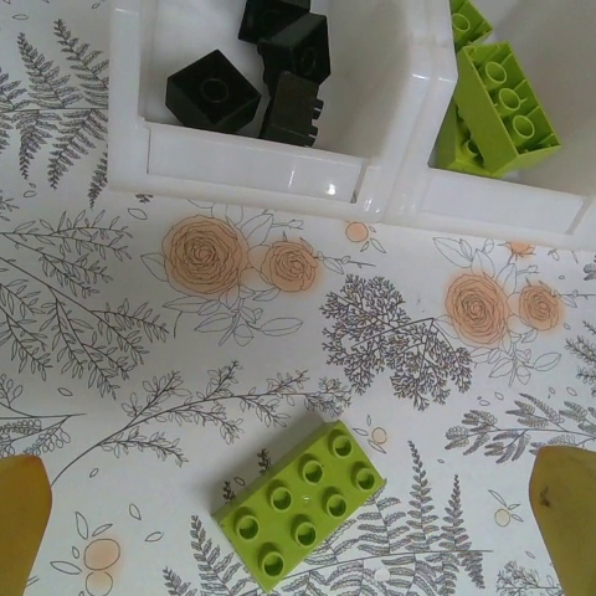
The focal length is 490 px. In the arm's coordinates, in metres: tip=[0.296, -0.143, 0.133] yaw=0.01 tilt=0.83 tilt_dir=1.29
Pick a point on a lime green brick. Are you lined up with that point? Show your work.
Lime green brick: pixel (299, 501)
Where the gripper would land, going straight down: (203, 471)
Gap right in the picture ≈ 0.036 m
Gap up in the picture ≈ -0.011 m
Picture right, in the arm's axes = (cos(yaw), sin(yaw)) = (cos(0.01), sin(0.01)) = (1.000, 0.010)
Picture up, in the arm's axes = (-sin(yaw), cos(yaw)) = (-0.010, 1.000)
Move = gap right × picture right + gap up × picture up = 0.036 × (1.000, 0.010) + (-0.011) × (-0.010, 1.000) = (0.036, -0.011) m
Target = tip + move = (0.296, -0.143) + (0.036, -0.011) = (0.332, -0.154) m
Distance to move = √(0.036² + (-0.011)²) = 0.038 m
Lined up (within 0.02 m)? 0.038 ≥ 0.02, so no
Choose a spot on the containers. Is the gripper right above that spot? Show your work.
Containers: pixel (251, 159)
Where the gripper would land, going straight down: (203, 471)
Gap right in the picture ≈ 0.008 m
Gap up in the picture ≈ 0.121 m
Picture right, in the arm's axes = (cos(yaw), sin(yaw)) = (cos(0.01), sin(0.01)) = (1.000, 0.010)
Picture up, in the arm's axes = (-sin(yaw), cos(yaw)) = (-0.010, 1.000)
Move = gap right × picture right + gap up × picture up = 0.008 × (1.000, 0.010) + 0.121 × (-0.010, 1.000) = (0.007, 0.121) m
Target = tip + move = (0.296, -0.143) + (0.007, 0.121) = (0.303, -0.022) m
Distance to move = √(0.007² + 0.121²) = 0.121 m
Lined up (within 0.02 m)? 0.121 ≥ 0.02, so no
